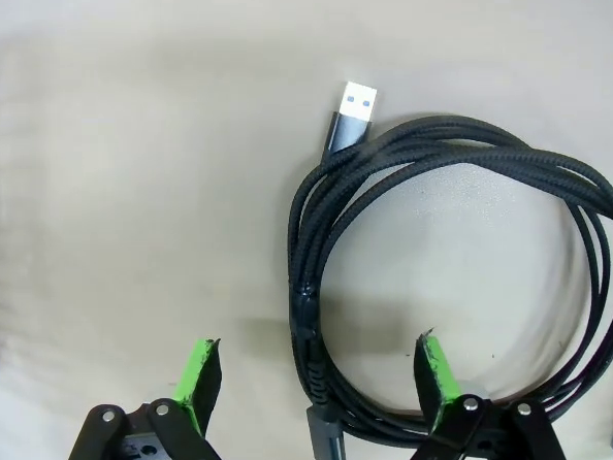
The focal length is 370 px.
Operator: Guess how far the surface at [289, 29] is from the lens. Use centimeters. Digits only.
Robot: 13.1
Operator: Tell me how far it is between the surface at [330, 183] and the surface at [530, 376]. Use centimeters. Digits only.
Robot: 15.5
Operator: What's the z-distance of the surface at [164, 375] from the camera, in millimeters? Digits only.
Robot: 179
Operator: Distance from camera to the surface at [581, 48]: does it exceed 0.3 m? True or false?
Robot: false
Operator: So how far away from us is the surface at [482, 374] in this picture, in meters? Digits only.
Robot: 0.170
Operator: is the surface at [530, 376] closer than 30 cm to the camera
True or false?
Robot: true
